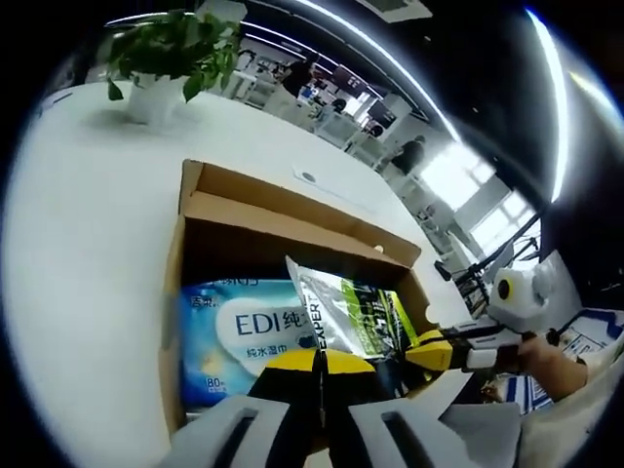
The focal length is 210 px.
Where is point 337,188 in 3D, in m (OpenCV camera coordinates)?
(0.047, -0.194, 0.581)

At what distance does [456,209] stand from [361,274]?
4.82 meters

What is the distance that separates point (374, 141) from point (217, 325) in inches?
131.96

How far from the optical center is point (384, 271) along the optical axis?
26.3cm

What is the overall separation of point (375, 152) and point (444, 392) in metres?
3.34

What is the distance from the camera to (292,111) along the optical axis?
2.33 m

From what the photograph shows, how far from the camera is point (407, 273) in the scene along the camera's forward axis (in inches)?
11.20

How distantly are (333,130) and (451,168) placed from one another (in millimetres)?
3579

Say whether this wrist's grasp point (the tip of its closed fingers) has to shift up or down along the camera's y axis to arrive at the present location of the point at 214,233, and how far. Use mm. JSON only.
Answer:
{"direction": "up", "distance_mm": 66}

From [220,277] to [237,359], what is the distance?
72mm

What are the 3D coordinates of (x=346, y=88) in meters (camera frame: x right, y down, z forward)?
(0.374, -2.516, 2.329)

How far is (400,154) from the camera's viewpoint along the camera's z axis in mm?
2917

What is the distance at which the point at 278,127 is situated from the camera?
0.70m

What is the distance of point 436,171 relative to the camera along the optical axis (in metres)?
4.30

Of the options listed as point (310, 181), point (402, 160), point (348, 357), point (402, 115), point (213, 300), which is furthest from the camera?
point (402, 115)

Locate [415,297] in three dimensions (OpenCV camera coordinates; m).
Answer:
(0.134, 0.062, 0.268)

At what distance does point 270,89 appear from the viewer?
202.5 centimetres

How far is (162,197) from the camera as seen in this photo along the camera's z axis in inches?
8.28

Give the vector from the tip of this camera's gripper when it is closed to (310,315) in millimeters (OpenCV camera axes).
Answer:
(-5, -11, 4)

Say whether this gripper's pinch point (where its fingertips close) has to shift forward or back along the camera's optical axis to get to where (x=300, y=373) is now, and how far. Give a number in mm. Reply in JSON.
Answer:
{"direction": "back", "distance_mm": 49}

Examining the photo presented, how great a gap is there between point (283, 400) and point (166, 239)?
0.721ft

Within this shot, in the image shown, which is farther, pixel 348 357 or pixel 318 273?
pixel 318 273

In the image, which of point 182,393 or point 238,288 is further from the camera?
point 238,288

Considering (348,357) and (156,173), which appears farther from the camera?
(156,173)

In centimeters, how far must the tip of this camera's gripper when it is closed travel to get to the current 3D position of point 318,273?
5.0

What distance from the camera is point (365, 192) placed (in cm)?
72.6

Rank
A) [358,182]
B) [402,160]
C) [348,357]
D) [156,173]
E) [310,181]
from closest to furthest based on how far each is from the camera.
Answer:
[348,357]
[156,173]
[310,181]
[358,182]
[402,160]
